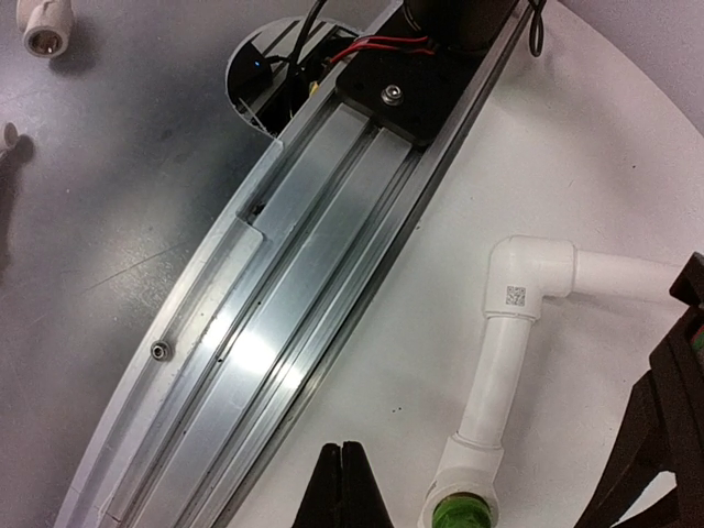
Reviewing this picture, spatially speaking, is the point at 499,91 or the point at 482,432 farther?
the point at 499,91

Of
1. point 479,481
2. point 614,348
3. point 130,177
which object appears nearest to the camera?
point 479,481

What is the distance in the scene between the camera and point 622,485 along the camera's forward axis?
2.73 inches

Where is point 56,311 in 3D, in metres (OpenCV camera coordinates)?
(-0.175, 0.029, 0.184)

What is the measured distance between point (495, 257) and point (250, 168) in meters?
0.15

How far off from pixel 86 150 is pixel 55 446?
0.628 feet

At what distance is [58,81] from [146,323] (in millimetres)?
201

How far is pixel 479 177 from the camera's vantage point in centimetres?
23.1

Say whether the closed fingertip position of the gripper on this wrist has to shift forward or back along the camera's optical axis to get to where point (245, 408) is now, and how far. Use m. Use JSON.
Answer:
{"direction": "forward", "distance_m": 0.096}

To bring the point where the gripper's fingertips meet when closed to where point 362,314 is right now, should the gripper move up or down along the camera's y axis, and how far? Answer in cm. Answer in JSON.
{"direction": "up", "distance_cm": 2.4}

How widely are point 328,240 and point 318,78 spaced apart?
4.23 inches

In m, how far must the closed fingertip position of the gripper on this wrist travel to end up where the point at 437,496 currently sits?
0.09

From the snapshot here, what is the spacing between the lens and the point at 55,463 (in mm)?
169

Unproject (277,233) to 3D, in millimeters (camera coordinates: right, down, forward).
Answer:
(-36, -17, 203)

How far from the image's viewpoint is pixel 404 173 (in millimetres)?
216

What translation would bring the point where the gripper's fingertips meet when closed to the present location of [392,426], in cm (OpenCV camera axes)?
(2.6, 4.2, 11.2)

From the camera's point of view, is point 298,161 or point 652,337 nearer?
point 298,161

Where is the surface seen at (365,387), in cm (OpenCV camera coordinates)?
(1.2, 7.0, 20.8)

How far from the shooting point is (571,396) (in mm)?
218

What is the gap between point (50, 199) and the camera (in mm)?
194

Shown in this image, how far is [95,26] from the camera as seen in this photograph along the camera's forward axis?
21.4 cm

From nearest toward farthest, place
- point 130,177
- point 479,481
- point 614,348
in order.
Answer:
point 479,481
point 130,177
point 614,348

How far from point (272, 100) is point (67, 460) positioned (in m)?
0.26

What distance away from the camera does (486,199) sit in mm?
230

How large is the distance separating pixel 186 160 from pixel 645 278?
273mm

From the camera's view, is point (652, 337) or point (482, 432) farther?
point (652, 337)

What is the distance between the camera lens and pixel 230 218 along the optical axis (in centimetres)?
20.1
